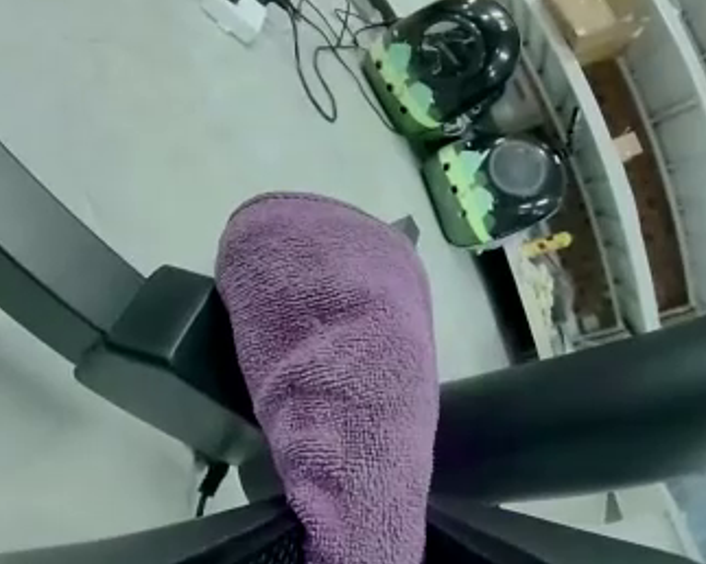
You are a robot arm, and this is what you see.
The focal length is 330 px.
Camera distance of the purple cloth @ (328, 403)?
8.1cm
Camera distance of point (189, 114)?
31.1cm
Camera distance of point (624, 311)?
141.8cm
